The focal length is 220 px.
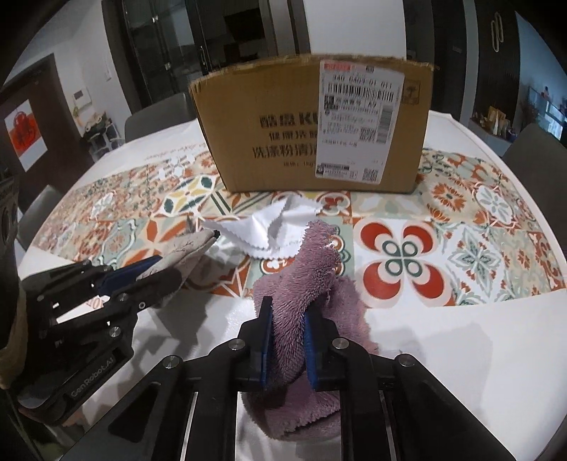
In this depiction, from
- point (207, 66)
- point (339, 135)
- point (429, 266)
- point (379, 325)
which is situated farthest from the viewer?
point (207, 66)

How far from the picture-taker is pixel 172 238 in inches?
9.15

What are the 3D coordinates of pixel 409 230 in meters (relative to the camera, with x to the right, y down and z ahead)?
(0.121, -0.014, 0.192)

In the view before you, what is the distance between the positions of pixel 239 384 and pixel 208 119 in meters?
0.221

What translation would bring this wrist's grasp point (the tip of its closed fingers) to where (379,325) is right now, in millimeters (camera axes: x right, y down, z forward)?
(66, 23, 12)

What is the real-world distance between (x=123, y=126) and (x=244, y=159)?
2.120 meters

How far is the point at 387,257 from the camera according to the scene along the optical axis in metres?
0.177

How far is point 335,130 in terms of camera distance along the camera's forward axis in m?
0.180

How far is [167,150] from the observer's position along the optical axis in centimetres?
44.7

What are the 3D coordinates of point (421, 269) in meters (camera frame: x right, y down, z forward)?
(0.117, 0.022, 0.163)

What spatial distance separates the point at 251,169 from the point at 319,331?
0.196m

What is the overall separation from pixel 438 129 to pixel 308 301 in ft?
1.645

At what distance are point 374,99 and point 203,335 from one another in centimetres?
24.3

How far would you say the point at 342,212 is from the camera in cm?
21.8

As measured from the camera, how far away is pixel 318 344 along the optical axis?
7.7cm

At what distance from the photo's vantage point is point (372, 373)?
57 mm

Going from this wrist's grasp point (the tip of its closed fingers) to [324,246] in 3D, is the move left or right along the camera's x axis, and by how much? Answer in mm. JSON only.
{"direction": "right", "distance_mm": 18}

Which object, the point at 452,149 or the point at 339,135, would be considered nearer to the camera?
the point at 339,135

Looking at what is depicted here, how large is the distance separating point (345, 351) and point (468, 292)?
15.4 cm

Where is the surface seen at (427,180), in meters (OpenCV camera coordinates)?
(0.188, -0.086, 0.239)

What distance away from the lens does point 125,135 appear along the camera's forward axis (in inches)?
26.43

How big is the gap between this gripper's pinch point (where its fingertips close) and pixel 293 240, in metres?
0.083

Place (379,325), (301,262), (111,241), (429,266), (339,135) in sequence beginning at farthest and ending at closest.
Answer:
(111,241) > (339,135) > (429,266) > (379,325) > (301,262)

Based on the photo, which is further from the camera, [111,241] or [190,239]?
[111,241]

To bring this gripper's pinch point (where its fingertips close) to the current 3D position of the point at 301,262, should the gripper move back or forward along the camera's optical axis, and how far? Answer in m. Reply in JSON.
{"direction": "back", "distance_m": 0.019}

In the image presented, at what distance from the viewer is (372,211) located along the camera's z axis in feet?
0.703

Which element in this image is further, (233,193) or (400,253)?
(233,193)
